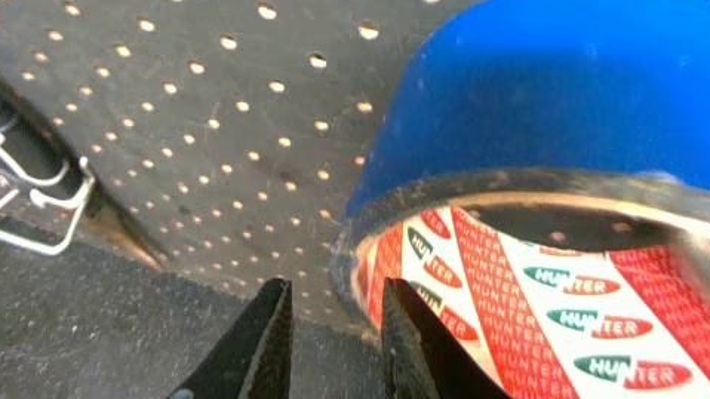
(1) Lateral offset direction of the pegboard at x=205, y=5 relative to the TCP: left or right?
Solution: left
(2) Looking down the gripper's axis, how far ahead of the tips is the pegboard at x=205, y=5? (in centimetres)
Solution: 5.7
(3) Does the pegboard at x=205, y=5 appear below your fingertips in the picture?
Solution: no
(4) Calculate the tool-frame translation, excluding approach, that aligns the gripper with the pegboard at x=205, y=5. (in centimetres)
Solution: 3.6 to the left, then 4.4 up
